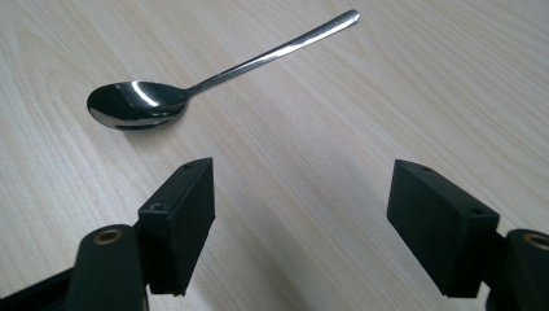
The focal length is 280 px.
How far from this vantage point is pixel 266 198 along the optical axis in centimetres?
15.3

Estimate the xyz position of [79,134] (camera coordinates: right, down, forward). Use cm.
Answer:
(-10.9, -1.2, 15.7)

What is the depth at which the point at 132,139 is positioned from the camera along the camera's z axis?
0.159 m

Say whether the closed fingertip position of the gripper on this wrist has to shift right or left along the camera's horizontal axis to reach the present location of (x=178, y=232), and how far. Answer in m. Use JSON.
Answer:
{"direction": "left", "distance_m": 0.032}

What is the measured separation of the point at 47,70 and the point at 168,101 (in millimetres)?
81

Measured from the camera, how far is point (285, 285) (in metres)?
0.138

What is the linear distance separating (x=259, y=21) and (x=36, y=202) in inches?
6.72

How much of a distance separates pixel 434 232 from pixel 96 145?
0.166 m

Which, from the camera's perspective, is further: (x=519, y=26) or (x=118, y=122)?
(x=519, y=26)

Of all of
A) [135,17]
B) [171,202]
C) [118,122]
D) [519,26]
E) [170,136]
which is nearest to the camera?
[171,202]

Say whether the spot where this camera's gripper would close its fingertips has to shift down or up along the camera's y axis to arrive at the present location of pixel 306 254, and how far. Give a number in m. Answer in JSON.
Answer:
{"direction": "down", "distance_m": 0.044}

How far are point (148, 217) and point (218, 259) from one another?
8.3 centimetres

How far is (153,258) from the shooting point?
6.8cm

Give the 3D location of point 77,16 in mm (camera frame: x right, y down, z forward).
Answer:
(-131, -93, 186)

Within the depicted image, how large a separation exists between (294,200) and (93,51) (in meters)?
0.157

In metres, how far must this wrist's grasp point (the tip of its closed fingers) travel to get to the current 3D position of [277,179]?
0.046

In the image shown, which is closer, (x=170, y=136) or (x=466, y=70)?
(x=170, y=136)

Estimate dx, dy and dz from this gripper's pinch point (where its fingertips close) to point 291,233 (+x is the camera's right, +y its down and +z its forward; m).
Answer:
(0.001, 0.035, 0.035)

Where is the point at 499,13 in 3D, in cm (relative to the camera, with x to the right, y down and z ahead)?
(17.6, -11.0, 21.8)

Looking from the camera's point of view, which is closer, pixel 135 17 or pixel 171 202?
pixel 171 202

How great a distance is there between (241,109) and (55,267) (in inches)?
4.85

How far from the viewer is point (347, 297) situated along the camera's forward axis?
0.454 ft

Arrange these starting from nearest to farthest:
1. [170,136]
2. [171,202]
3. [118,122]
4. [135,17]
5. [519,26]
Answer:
1. [171,202]
2. [118,122]
3. [170,136]
4. [135,17]
5. [519,26]

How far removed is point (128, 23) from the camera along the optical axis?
0.187 meters

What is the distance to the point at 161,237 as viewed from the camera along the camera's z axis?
0.067 meters

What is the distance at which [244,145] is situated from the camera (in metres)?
0.163

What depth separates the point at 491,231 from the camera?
0.226ft
